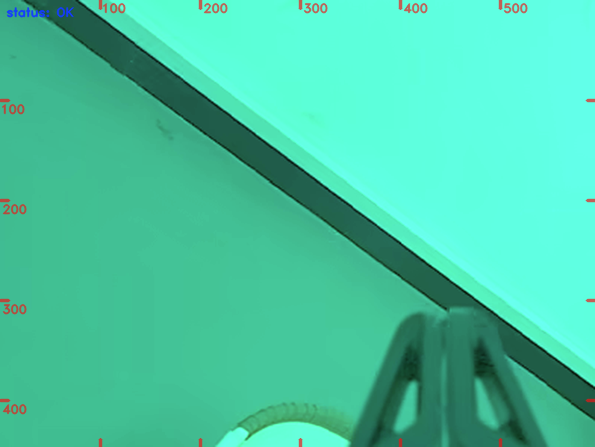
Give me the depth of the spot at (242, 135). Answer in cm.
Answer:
83.8 cm
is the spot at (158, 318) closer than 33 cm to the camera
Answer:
No
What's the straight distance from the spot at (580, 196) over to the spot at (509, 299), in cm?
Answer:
16.2 cm
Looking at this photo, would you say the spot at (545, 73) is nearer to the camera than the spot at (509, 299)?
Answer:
Yes
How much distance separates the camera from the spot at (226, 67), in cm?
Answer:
80.8 cm
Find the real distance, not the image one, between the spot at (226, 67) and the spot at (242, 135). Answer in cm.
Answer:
7.5 cm
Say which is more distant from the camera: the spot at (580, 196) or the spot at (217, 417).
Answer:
The spot at (580, 196)
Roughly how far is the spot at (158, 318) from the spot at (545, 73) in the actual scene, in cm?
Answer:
42.7 cm
